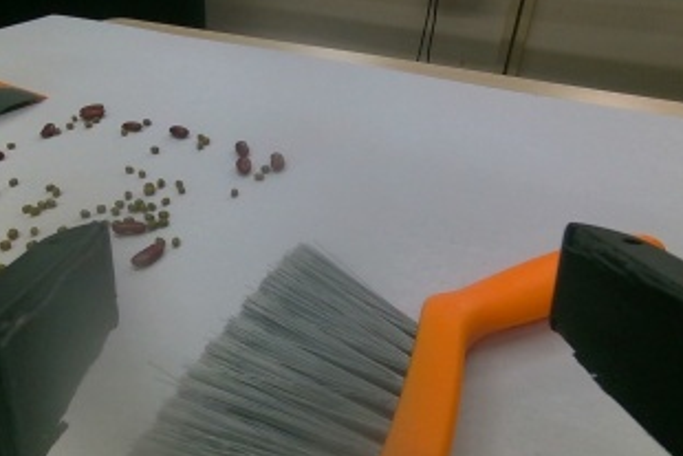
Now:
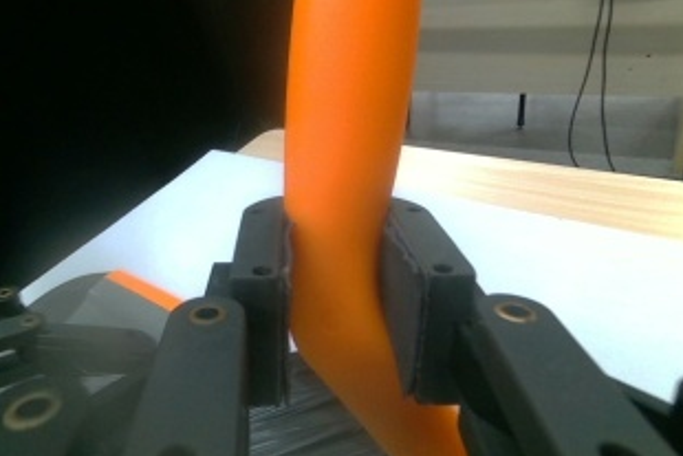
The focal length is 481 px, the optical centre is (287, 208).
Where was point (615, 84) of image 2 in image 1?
hidden
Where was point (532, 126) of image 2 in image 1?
hidden
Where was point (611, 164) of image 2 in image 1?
hidden
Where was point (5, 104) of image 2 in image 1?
out of view
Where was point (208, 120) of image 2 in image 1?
hidden
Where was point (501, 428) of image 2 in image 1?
on the gripper
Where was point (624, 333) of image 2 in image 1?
[326, 99]
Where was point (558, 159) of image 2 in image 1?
hidden
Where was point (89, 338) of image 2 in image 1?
moved
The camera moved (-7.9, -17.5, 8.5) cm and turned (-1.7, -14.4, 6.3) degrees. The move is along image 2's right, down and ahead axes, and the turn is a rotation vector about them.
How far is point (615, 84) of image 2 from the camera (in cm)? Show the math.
In image 1: hidden, so can't triangulate
Estimated depth ≈ 121.6 cm
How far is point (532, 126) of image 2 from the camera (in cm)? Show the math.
In image 1: hidden, so can't triangulate
Estimated depth ≈ 164.7 cm
